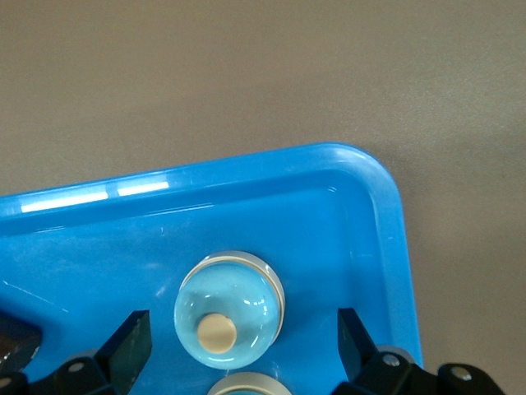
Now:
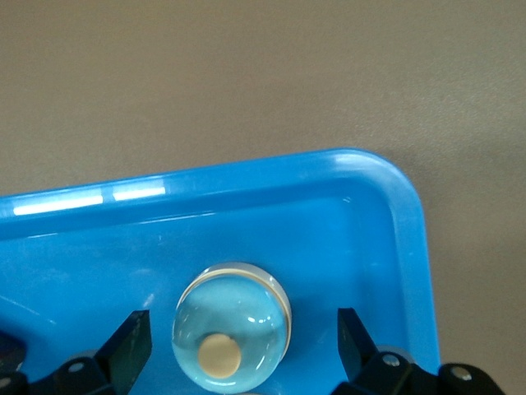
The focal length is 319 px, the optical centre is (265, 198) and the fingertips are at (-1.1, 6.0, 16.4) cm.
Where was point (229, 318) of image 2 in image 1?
[225, 300]
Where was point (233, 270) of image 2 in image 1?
[230, 257]
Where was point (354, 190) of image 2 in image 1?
[339, 181]
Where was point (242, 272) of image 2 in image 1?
[238, 259]
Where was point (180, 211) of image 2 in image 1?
[180, 204]
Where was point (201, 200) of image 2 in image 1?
[200, 193]
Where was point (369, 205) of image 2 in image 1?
[353, 195]
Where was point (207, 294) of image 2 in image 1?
[206, 278]
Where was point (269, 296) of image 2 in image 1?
[263, 281]
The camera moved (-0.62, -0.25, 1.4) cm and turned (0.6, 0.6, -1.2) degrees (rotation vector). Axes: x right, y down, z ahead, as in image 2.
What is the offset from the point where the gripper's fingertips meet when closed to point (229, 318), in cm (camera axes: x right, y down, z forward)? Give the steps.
Match in image 1: (225, 300)
Lens distortion: small
Corrected for the turn = (225, 300) rotated by (-0.6, -0.6, 1.2) degrees = (219, 303)
Shift in y = 303 - 318 = -15 px
Pixels from centre = 303 - 198 = 105 px
Depth = (focal length × move down - pixels from centre × move ahead) / shift = (319 × (-0.25) - 105 × 1.4) / (-15) = (-79.75 - 147) / (-15) = -226.75 / (-15) = 15.1 cm
Right of the camera = (x - centre x) × depth / focal length = (229 - 265) × 15.1 / 319 = -1.7 cm
Down from the camera = (y - centre y) × depth / focal length = (318 - 198) × 15.1 / 319 = 5.7 cm
From the fingertips = (right, down, depth) - fingertips = (-1.7, 5.7, 15.1) - (-1.1, 6.0, 16.4) = (-0.6, -0.3, -1.3) cm
Between the fingers? yes
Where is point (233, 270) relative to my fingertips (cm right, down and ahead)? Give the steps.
Match in image 1: (230, 257)
Lens distortion: small
Corrected for the turn = (230, 257) rotated by (-0.6, -0.6, 1.2) degrees = (225, 260)
Shift in y = 260 - 270 = -10 px
Pixels from centre = 260 - 198 = 62 px
Depth = (focal length × move down - pixels from centre × move ahead) / shift = (319 × (-0.25) - 62 × 1.4) / (-10) = (-79.75 - 86.8) / (-10) = -166.55 / (-10) = 16.7 cm
Right of the camera = (x - centre x) × depth / focal length = (233 - 265) × 16.7 / 319 = -1.7 cm
Down from the camera = (y - centre y) × depth / focal length = (270 - 198) × 16.7 / 319 = 3.8 cm
From the fingertips = (right, down, depth) - fingertips = (-1.7, 3.8, 16.7) - (-1.1, 6.0, 16.4) = (-0.6, -2.2, 0.3) cm
Between the fingers? no
